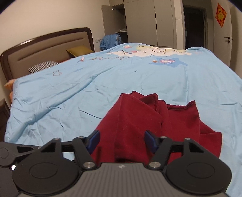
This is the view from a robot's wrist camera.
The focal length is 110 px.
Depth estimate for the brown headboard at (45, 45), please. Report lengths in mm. approx. 1268 mm
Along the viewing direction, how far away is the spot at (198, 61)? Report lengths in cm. approx. 68.4 cm
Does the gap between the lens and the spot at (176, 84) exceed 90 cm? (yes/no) no
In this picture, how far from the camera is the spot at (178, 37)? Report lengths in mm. approx. 2086 mm
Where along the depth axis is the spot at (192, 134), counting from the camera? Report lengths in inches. approx. 7.7 in
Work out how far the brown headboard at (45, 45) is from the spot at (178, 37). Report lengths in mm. approx. 2765 mm
